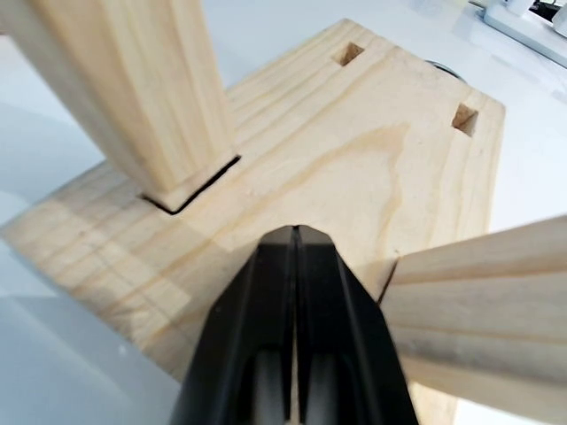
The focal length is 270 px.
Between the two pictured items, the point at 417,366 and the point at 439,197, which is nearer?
the point at 417,366

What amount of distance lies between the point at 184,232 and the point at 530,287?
99 millimetres

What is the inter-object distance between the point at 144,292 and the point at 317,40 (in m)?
0.174

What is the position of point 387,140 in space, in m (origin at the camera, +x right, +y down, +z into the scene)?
(0.050, -0.043, 0.135)

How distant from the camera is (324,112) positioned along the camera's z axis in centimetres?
13.6

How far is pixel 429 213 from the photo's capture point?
120mm

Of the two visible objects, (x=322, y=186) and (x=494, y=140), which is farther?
(x=494, y=140)

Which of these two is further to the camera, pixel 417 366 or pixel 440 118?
pixel 440 118

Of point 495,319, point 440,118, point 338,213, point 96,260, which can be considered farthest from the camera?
point 440,118

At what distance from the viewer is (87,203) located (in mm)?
93

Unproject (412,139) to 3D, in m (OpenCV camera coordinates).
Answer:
(0.064, -0.044, 0.138)

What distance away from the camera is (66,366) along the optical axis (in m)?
0.101

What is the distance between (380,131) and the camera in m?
0.137

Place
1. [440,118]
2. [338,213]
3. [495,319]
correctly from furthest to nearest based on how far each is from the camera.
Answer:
[440,118], [338,213], [495,319]

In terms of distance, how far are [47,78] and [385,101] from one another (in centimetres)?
14.4

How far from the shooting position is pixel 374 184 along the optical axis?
122 mm

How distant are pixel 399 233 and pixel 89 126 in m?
0.112

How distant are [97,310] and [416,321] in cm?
9.5

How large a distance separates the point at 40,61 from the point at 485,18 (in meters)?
0.542

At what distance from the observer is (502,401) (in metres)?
0.062

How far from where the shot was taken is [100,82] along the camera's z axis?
6.1cm

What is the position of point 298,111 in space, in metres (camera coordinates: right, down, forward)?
(0.005, -0.057, 0.133)

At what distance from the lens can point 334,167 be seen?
0.123m
